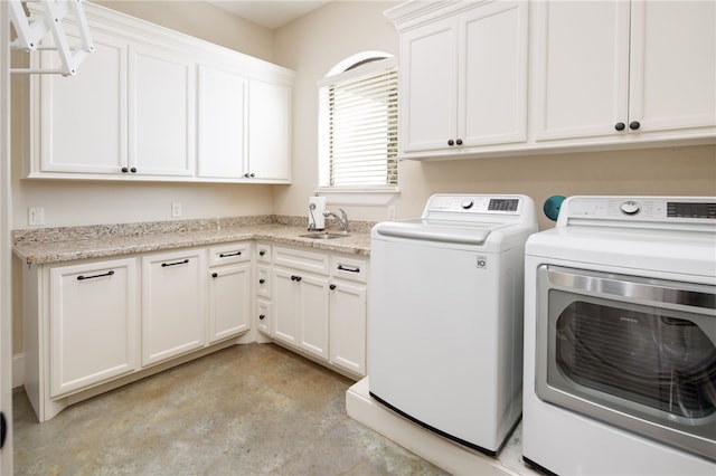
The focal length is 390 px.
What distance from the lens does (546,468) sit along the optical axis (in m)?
1.46

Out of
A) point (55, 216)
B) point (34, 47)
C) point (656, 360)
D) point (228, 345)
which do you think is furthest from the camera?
point (228, 345)

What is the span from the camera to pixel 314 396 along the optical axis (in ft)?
8.07

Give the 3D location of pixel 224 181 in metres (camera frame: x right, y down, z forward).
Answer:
(-1.12, -0.47, 3.24)

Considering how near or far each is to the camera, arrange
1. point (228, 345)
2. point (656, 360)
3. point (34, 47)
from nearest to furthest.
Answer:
point (34, 47), point (656, 360), point (228, 345)

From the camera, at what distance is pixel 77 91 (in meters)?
2.37

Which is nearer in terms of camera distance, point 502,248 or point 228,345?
point 502,248

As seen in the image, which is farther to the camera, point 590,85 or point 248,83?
point 248,83

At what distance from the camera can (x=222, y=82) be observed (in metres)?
3.14

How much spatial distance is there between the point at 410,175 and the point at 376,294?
1.24m

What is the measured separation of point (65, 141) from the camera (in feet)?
7.70

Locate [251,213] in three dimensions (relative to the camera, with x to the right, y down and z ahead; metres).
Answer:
(-1.05, -0.24, 3.82)

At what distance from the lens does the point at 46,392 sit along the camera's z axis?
2141 millimetres

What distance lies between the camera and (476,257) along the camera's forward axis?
5.13ft

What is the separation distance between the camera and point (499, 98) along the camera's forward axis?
6.77ft

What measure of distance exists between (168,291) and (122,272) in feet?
1.08

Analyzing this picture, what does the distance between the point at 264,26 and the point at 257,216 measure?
6.14ft

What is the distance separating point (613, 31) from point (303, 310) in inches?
93.5

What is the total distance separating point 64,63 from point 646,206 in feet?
7.23

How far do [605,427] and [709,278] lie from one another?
596 mm

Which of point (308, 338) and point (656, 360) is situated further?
point (308, 338)

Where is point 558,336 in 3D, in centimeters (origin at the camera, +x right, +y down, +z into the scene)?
(74, 36, 142)

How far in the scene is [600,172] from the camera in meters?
2.07
